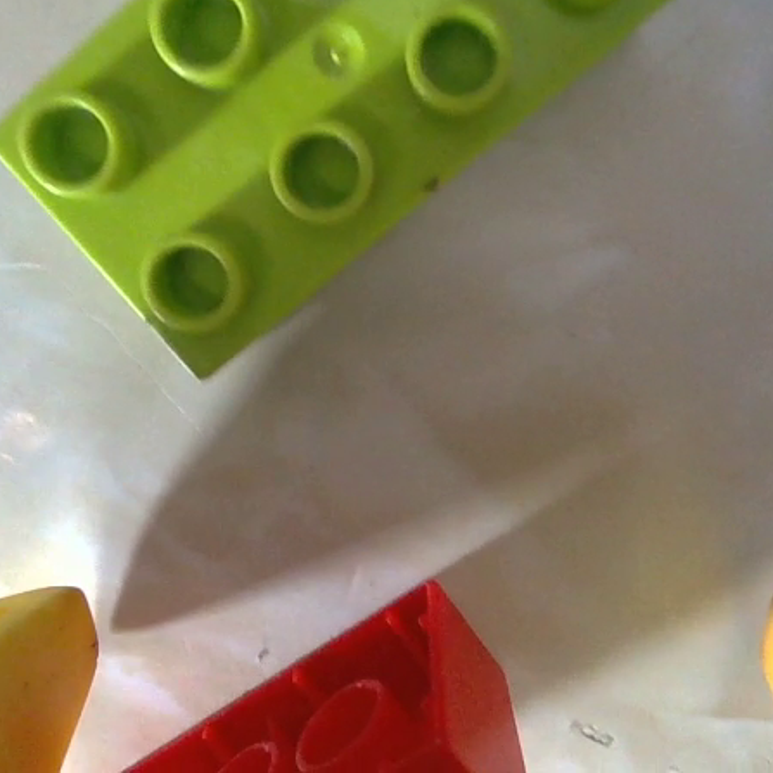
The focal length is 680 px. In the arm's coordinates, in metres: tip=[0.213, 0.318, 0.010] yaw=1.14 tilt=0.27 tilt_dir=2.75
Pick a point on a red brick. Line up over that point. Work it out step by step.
Red brick: at (341, 706)
Spot straight below the gripper: (431, 622)
Offset right in the image ≈ -0.010 m
Offset up in the image ≈ 0.001 m
Image right, in the arm's axes = (cos(yaw), sin(yaw)) = (cos(1.14), sin(1.14)) = (0.418, 0.909)
Image up, in the arm's axes = (-sin(yaw), cos(yaw)) = (-0.909, 0.418)
Move = offset right * image right + offset up * image up = -0.010 * (0.418, 0.909) + 0.001 * (-0.909, 0.418) = (-0.005, -0.009) m
New position = tip + move = (0.213, 0.318) + (-0.005, -0.009) = (0.208, 0.309) m
Distance to move = sqrt((-0.005)^2 + (-0.009)^2) = 0.010 m
Lined up already (within 0.02 m)? 0.010 < 0.02, so yes
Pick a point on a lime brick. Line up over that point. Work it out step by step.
Lime brick: at (324, 134)
Spot straight below the gripper: (431, 622)
Offset right in the image ≈ -0.011 m
Offset up in the image ≈ 0.061 m
Image right, in the arm's axes = (cos(yaw), sin(yaw)) = (cos(1.14), sin(1.14)) = (0.418, 0.909)
Image up, in the arm's axes = (-sin(yaw), cos(yaw)) = (-0.909, 0.418)
Move = offset right * image right + offset up * image up = -0.011 * (0.418, 0.909) + 0.061 * (-0.909, 0.418) = (-0.060, 0.015) m
New position = tip + move = (0.213, 0.318) + (-0.060, 0.015) = (0.153, 0.333) m
Distance to move = sqrt((-0.060)^2 + 0.015^2) = 0.062 m
Lined up already (within 0.02 m)? 0.062 >= 0.02, so no
